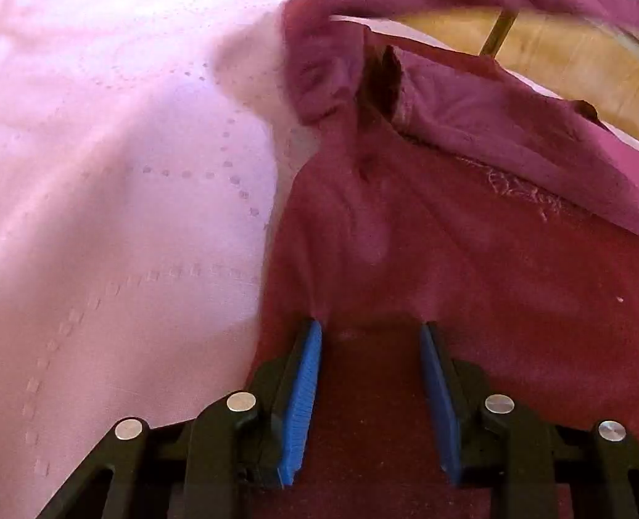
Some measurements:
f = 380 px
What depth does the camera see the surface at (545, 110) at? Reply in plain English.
Seen from the camera, the surface at (545, 110) lies at a depth of 21.5 cm.
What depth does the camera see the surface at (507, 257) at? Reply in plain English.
Seen from the camera, the surface at (507, 257) lies at a depth of 16.3 cm.
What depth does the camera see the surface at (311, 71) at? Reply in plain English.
Seen from the camera, the surface at (311, 71) lies at a depth of 19.1 cm.
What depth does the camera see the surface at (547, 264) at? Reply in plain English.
Seen from the camera, the surface at (547, 264) lies at a depth of 16.5 cm.
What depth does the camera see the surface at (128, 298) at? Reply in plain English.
Seen from the camera, the surface at (128, 298) lies at a depth of 12.0 cm.
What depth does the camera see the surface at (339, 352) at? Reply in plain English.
Seen from the camera, the surface at (339, 352) lies at a depth of 12.7 cm.
